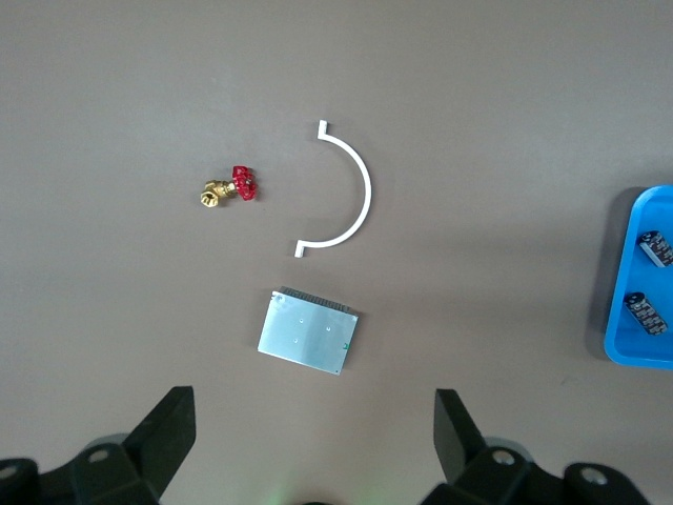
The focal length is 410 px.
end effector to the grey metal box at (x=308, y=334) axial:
0.435 meters
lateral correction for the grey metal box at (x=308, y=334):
left
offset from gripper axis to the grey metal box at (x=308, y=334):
0.037 meters left, 0.091 meters down
